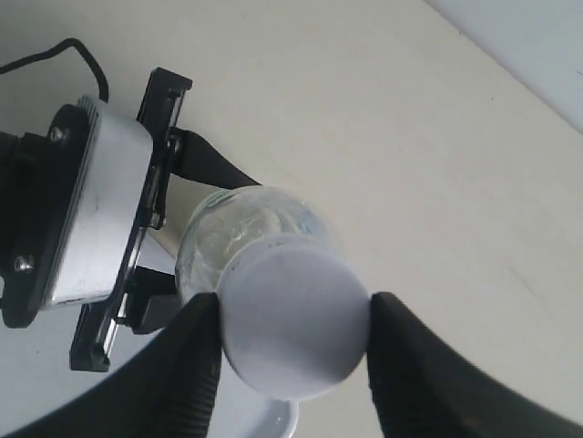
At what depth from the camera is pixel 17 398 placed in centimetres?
30.5

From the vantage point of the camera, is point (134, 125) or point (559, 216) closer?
point (134, 125)

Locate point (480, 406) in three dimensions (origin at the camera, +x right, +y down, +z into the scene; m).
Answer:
(0.029, 0.031, 0.068)

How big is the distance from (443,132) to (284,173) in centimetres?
14.2

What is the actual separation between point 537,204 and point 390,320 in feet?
1.132

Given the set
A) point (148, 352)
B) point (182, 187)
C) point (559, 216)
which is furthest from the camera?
point (559, 216)

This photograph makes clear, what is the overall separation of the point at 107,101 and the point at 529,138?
1.160 ft

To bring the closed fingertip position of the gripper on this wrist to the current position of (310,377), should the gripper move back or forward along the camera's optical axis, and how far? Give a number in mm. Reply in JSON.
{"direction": "back", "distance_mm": 36}

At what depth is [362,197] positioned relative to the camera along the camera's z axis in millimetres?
365

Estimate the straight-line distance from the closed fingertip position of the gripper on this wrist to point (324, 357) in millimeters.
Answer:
36

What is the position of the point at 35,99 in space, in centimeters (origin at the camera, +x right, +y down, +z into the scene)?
(-19.1, -7.8, 34.1)

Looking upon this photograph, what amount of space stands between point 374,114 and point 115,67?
0.212 m

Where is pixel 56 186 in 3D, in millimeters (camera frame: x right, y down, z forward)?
(-82, -6, 158)

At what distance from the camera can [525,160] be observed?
39.2 centimetres

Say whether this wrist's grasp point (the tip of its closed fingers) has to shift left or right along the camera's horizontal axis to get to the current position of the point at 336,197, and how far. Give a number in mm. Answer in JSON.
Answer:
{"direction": "right", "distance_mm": 36}

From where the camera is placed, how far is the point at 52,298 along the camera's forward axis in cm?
15.7

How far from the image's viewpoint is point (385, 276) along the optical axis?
1.172ft

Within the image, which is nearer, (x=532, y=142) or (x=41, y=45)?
(x=41, y=45)

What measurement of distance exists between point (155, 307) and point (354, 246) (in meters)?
0.170

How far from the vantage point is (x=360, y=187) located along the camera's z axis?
1.203 feet

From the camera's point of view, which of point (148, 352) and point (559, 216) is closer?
point (148, 352)

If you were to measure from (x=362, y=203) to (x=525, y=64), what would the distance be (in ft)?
0.593

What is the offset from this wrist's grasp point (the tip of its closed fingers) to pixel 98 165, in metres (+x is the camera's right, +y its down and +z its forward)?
(-0.070, -0.047, 0.041)

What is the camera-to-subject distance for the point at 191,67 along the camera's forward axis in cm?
36.3

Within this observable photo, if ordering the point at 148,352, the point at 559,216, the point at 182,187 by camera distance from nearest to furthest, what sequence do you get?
1. the point at 148,352
2. the point at 182,187
3. the point at 559,216

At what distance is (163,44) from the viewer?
0.362 m

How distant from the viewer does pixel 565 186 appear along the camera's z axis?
0.393 metres
